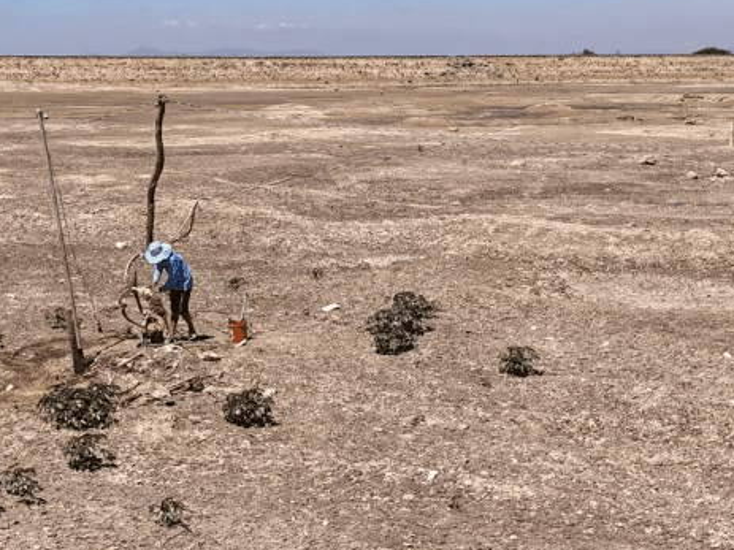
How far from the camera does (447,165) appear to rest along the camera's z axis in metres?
29.2

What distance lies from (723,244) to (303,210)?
27.8 ft

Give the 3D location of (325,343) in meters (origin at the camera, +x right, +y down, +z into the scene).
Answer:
(-0.59, 0.92, 13.44)

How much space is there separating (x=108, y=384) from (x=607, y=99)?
148 ft

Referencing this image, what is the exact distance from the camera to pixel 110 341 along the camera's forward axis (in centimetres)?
1311

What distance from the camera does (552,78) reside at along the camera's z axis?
7185 centimetres

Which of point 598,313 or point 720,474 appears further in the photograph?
point 598,313

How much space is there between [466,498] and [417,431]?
58.2 inches

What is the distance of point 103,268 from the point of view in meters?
17.2

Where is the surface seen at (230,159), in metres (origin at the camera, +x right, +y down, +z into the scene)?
(-4.24, -3.58, 30.21)

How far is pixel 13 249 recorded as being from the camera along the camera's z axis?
1804 cm

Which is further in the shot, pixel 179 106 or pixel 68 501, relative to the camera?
pixel 179 106

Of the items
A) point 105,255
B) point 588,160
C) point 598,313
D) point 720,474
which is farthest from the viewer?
point 588,160

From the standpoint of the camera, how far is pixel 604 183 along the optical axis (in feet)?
85.9

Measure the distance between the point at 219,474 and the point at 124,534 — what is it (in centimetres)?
145

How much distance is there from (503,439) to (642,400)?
207 centimetres

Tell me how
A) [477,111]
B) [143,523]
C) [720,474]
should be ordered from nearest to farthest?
[143,523] → [720,474] → [477,111]

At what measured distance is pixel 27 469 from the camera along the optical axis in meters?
9.49

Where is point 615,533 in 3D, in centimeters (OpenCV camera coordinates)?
(211, 225, 911)

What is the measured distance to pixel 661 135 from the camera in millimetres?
36012

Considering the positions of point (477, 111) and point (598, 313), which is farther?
point (477, 111)

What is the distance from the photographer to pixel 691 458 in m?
10.6

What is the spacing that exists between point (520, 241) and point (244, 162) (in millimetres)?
12683
